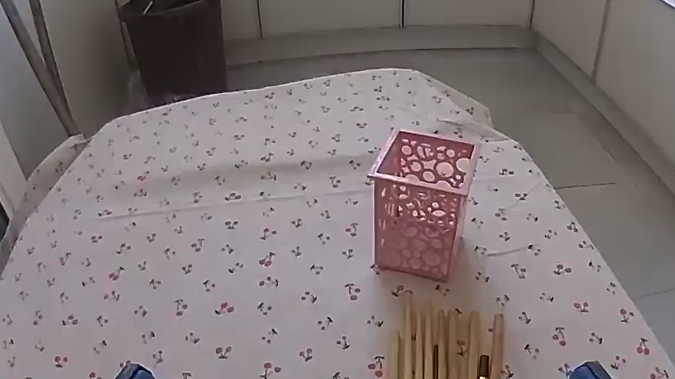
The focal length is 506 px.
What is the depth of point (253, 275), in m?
0.444
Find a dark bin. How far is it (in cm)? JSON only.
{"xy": [177, 35], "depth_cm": 100.6}
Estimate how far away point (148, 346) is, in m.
0.385
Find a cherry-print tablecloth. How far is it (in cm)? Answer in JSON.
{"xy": [218, 267], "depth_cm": 45.3}
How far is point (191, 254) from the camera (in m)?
0.465
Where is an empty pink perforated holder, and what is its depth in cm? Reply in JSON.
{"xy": [425, 202], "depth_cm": 38.2}
